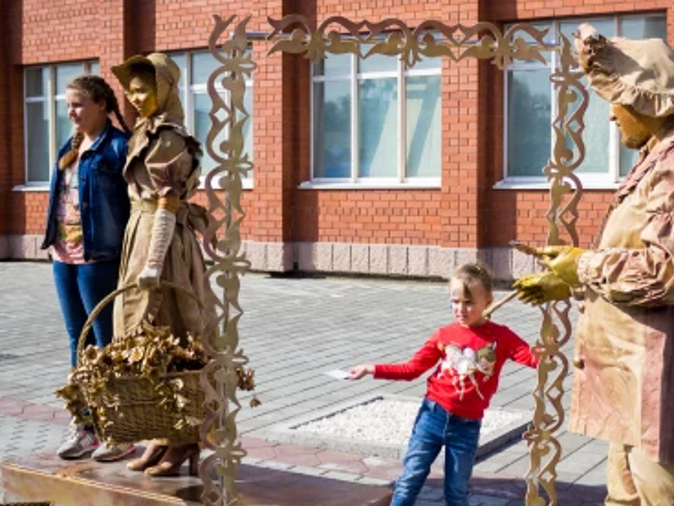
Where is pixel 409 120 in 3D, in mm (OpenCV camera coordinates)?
(1136, -2080, 17597)

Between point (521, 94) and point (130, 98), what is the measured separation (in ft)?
38.0

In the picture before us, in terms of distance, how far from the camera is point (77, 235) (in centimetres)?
633

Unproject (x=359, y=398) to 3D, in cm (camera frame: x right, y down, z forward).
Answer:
(18, 112, 860)

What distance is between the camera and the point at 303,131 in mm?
18426

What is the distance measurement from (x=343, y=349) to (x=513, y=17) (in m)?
7.33

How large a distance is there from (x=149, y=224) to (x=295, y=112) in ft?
42.0

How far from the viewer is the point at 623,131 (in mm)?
3588

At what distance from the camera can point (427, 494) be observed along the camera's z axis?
242 inches

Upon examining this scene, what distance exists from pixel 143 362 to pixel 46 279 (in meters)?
14.4

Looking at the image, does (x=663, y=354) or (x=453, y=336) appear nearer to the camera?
(x=663, y=354)

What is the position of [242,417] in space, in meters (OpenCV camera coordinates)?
(-0.68, 1.18, 8.12)

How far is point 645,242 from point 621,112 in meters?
0.48

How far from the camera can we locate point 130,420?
16.7 ft

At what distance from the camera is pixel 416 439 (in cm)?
486

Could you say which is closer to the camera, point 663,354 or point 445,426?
point 663,354

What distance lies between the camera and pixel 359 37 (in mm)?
4374

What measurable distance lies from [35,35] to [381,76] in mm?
8038

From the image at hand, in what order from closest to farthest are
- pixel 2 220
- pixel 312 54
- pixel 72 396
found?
pixel 312 54 → pixel 72 396 → pixel 2 220

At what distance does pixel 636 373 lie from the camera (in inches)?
135

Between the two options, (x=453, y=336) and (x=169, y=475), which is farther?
(x=169, y=475)

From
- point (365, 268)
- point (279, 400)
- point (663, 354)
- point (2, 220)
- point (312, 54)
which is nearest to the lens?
point (663, 354)

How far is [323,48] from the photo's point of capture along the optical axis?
4.27m
